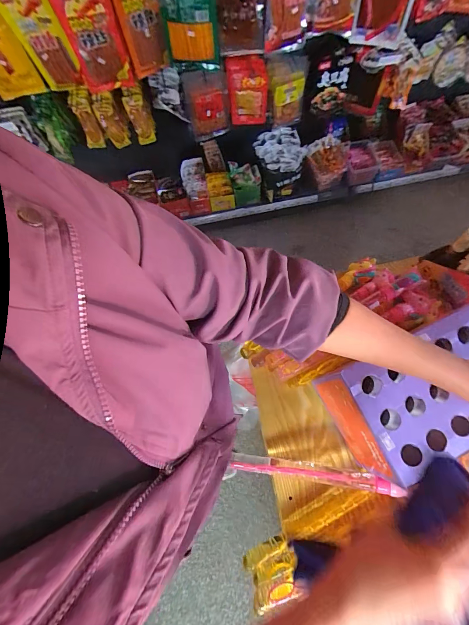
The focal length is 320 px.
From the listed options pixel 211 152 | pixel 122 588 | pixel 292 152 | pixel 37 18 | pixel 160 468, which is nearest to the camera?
pixel 122 588

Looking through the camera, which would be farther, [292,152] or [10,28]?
[292,152]

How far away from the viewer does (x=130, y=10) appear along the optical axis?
1036 mm

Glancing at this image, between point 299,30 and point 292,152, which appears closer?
point 299,30

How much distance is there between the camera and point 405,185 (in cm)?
170.4

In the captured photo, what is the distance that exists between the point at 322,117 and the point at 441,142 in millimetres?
609

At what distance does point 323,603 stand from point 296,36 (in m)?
1.48

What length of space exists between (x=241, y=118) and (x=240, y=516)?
1.68 meters

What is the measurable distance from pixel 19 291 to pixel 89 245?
53 mm

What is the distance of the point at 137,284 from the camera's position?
228mm

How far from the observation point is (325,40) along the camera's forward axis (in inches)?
45.02

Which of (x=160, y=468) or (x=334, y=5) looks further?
(x=334, y=5)

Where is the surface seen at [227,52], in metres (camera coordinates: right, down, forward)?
(-0.021, -0.955, 1.158)

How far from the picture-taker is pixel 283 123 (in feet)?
4.65

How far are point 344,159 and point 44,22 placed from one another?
124.0 centimetres

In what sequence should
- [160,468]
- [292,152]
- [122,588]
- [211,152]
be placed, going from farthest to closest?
[211,152] > [292,152] > [160,468] > [122,588]

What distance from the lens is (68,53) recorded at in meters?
1.07

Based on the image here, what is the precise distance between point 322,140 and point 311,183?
21.6 cm

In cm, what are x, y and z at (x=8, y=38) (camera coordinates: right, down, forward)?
(-73.3, -89.3, 105.2)

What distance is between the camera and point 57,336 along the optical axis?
6.74 inches

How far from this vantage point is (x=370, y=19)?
109.6 cm

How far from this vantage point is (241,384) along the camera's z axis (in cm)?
87.4

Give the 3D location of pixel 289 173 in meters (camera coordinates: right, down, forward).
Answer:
(0.262, -0.654, 1.473)
